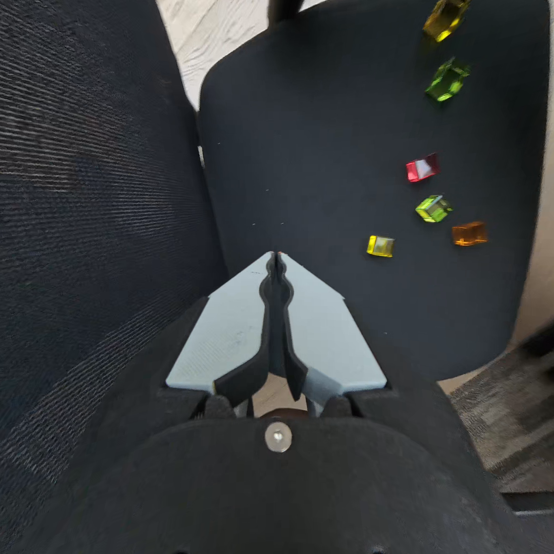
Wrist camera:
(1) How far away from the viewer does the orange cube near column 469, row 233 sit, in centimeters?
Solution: approx. 31 centimetres
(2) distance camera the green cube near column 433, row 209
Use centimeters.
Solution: approx. 30 centimetres
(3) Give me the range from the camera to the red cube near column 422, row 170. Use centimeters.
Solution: approx. 29 centimetres
